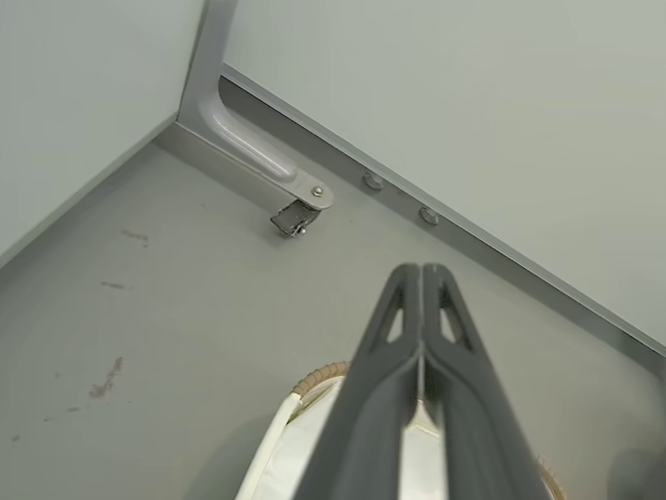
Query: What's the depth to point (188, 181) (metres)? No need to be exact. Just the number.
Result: 0.67
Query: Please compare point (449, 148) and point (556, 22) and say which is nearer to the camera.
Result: point (556, 22)
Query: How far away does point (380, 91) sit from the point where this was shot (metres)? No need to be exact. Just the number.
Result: 0.65
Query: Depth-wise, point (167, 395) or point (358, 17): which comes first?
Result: point (167, 395)
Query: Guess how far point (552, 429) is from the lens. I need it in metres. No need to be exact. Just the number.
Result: 0.67
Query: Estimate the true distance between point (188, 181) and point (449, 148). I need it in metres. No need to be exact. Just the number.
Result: 0.35
